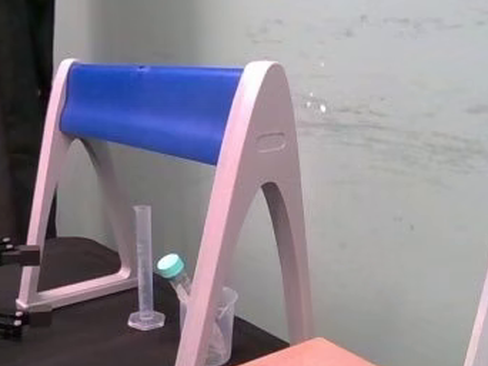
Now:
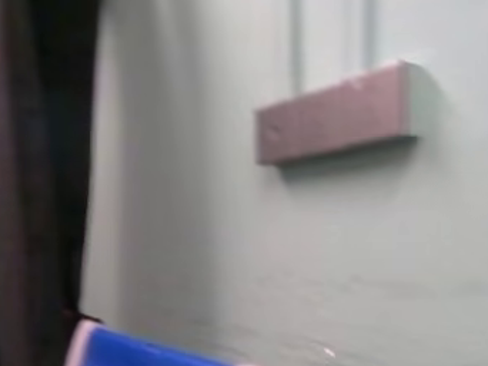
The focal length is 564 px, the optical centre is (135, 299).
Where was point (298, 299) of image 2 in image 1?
[294, 51]
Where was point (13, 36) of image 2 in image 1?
out of view
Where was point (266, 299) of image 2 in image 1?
[257, 56]
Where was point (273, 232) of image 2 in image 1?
out of view
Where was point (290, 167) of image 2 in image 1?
out of view
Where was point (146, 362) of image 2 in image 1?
[137, 86]
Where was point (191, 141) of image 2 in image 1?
out of view
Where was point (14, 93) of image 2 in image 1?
out of view
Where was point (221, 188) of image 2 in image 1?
out of view
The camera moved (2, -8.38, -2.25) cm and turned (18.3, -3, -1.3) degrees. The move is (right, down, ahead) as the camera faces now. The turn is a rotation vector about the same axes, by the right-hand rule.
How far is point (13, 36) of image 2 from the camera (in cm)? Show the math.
Match in image 1: out of view, so can't triangulate
Depth by eye ~ 100.6 cm
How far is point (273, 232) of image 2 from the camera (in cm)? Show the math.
Match in image 1: out of view, so can't triangulate
Depth by eye ~ 92.4 cm
